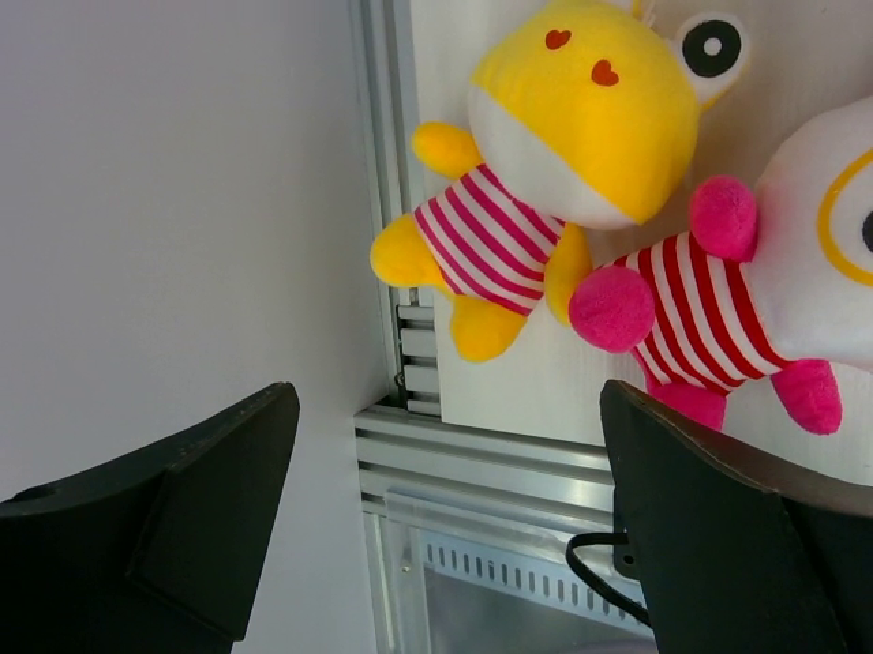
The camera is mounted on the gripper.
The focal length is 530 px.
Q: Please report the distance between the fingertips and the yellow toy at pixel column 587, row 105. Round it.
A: 0.15m
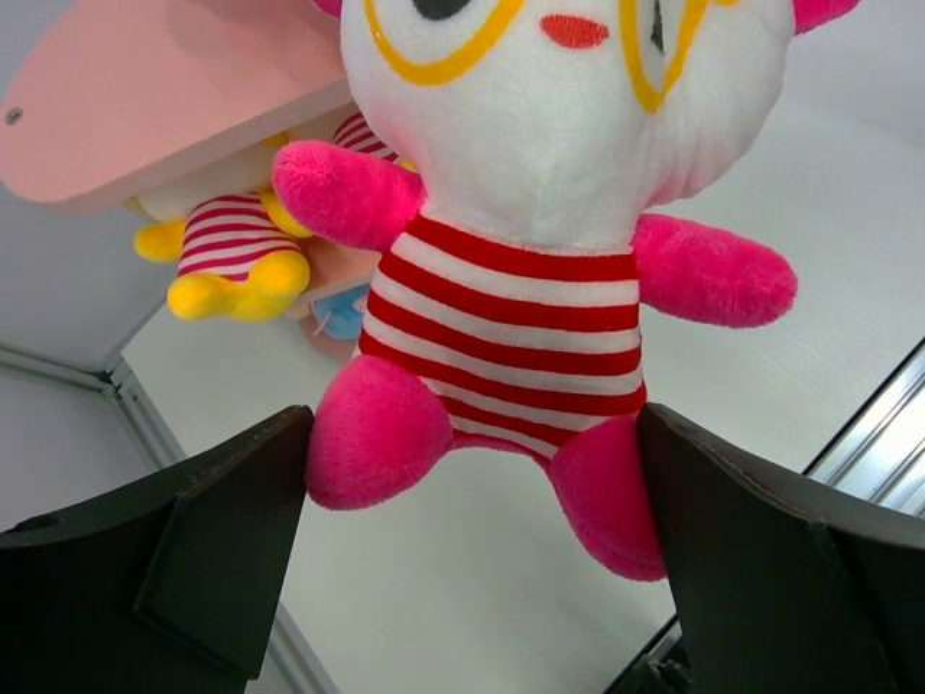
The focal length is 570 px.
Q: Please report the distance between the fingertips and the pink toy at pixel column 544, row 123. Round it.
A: 0.08m
